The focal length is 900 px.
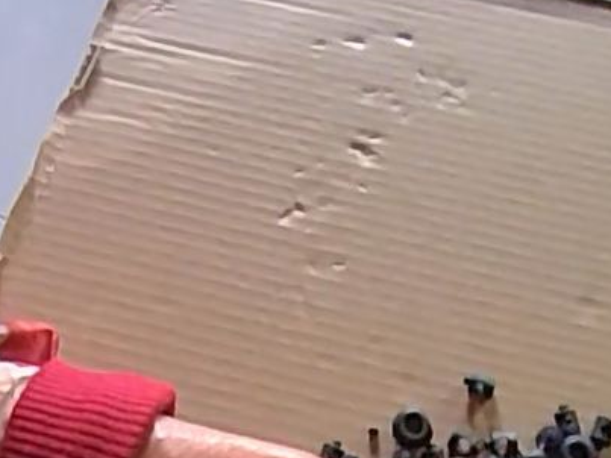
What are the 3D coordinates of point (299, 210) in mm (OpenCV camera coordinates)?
(-2, -9, 400)

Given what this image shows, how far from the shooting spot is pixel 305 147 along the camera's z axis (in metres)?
0.410

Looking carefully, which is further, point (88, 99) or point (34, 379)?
point (88, 99)

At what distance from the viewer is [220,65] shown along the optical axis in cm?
43.0

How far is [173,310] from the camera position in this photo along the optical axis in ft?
1.266

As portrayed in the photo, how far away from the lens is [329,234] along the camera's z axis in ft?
1.295

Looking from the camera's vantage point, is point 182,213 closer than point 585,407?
No

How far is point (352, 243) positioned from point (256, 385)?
7.2cm

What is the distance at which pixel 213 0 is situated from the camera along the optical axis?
1.468ft

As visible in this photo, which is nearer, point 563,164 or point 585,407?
point 585,407

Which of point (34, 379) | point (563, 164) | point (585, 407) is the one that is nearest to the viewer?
point (34, 379)

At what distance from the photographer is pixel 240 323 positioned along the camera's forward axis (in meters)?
0.383

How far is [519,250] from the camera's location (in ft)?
1.276

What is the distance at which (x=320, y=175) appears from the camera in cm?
40.5

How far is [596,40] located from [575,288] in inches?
5.00

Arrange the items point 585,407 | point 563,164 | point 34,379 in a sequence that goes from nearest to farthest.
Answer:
point 34,379, point 585,407, point 563,164

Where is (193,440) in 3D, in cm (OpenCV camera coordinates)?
(-3.5, 6.6, 29.2)

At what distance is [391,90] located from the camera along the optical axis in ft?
1.379

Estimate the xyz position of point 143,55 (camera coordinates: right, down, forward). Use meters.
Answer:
(-0.078, -0.084, 0.433)

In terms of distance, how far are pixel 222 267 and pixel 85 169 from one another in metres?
0.079

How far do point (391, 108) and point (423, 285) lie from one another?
0.087m

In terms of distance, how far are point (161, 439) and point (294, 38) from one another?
0.706 feet

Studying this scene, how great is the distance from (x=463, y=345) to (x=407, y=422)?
44mm
